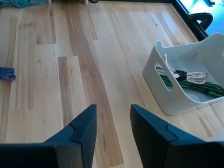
What's the length of the vector from the white bin near (x=192, y=84) to the surface at (x=37, y=75) in mm?
328 millimetres
What's the length of the vector from the surface at (x=90, y=74) to the surface at (x=55, y=90) in mm?
79 millimetres
What's the length of the vector from the surface at (x=32, y=9) to the surface at (x=98, y=41) in mm?
202 millimetres
What's the length of the vector from the surface at (x=182, y=100) to the surface at (x=93, y=51) in mm?
215 millimetres
Depth of the white bin near (x=192, y=84) from the viewer in mm?
343 millimetres
The surface at (x=37, y=75) further away than the surface at (x=98, y=41)?
no
Can you see whether the surface at (x=90, y=74) or the surface at (x=182, y=100) is farther from the camera?
the surface at (x=90, y=74)
